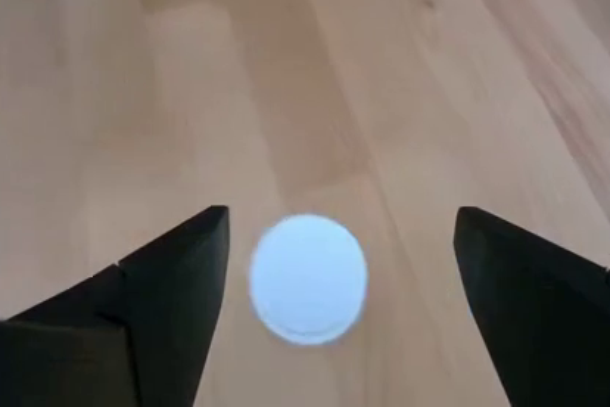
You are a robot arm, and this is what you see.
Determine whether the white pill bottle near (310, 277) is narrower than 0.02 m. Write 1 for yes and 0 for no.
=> 0
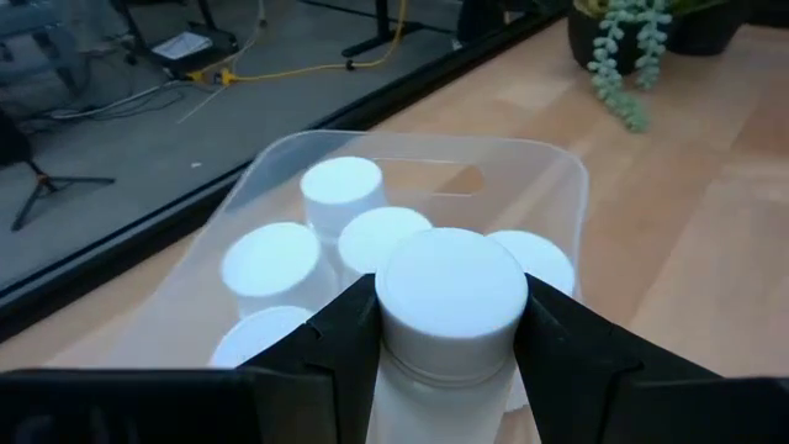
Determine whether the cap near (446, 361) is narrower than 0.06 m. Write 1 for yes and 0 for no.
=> 1
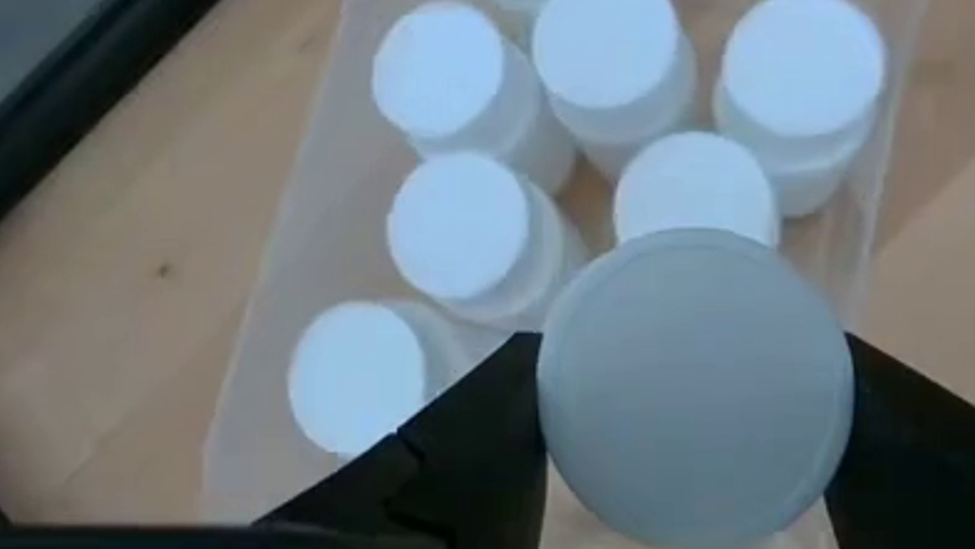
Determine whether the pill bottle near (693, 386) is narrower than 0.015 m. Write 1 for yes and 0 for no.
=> 0
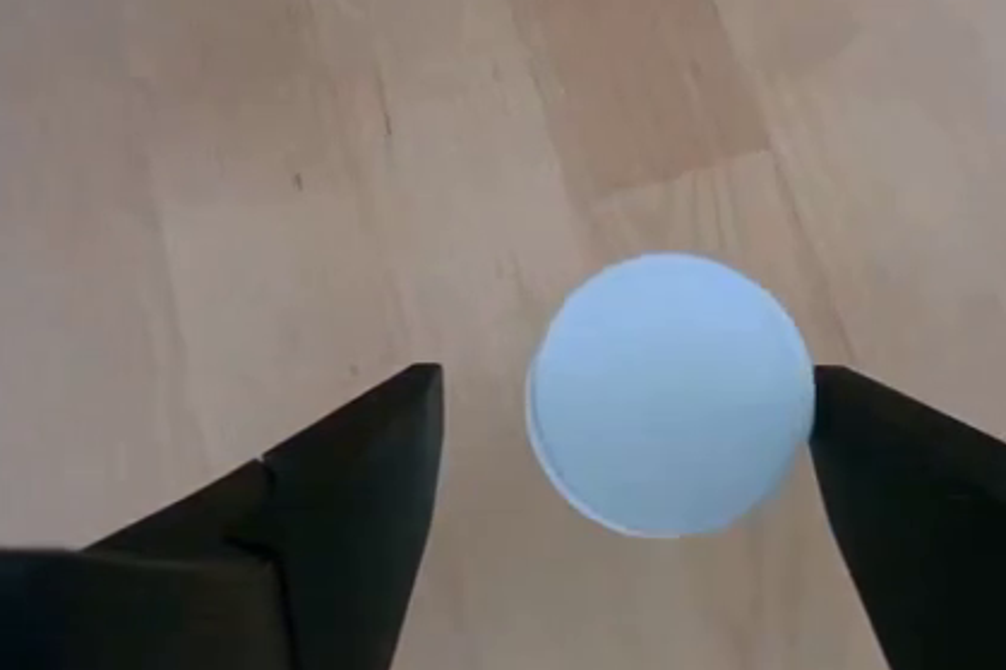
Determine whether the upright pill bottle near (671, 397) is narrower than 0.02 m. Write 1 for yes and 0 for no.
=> 0
